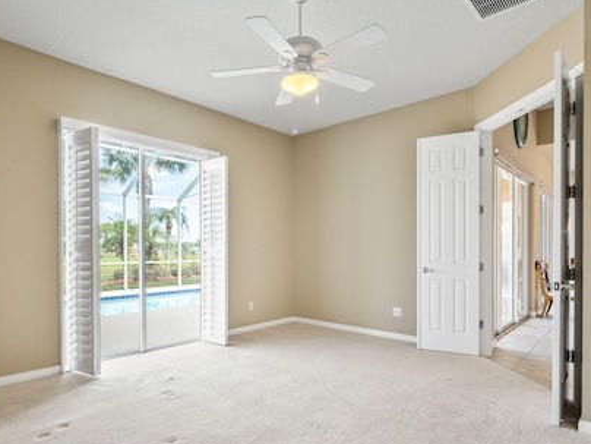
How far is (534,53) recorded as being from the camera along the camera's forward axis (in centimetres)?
379

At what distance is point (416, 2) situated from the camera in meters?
3.15

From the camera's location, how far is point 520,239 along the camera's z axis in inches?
268

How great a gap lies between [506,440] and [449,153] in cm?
317

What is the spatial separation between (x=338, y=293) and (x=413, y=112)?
271cm

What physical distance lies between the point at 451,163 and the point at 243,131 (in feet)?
9.38

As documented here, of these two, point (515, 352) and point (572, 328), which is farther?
point (515, 352)

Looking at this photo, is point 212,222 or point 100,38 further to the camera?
point 212,222

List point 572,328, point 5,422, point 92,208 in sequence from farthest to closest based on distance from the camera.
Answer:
point 92,208 > point 572,328 > point 5,422

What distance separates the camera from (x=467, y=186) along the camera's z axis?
469cm

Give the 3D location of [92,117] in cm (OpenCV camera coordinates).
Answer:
(-215, -109, 409)

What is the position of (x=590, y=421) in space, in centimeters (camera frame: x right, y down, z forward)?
(192, 131, 266)

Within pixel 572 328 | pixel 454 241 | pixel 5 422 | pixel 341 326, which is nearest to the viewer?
pixel 5 422

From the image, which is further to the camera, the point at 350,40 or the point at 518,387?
the point at 518,387

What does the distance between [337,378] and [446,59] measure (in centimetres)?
327

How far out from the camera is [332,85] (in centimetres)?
463

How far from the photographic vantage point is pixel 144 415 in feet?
9.01

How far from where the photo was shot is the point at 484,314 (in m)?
4.60

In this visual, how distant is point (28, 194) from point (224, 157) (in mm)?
2249

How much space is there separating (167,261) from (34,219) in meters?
3.33

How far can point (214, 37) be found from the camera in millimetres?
3497

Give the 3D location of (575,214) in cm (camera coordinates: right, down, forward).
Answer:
(196, -4, 296)

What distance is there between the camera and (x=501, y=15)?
3.37 m
